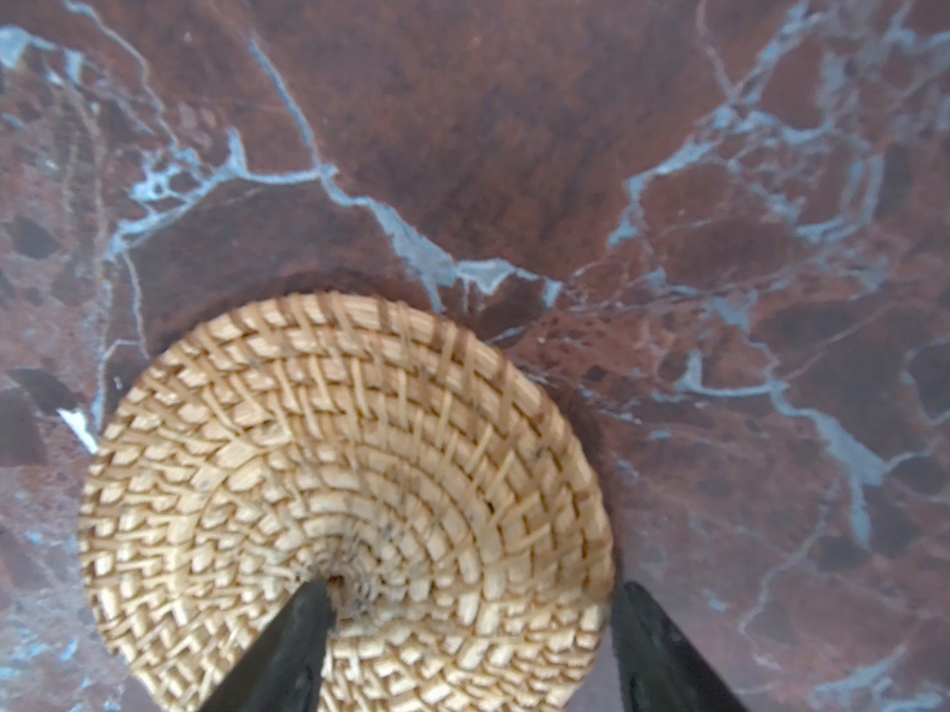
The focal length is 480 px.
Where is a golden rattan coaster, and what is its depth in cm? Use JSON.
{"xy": [329, 441], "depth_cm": 8.7}
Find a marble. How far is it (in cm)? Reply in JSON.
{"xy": [754, 158], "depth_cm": 7.9}
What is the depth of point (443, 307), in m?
0.087
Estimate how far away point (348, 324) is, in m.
0.083
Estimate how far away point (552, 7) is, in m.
0.075
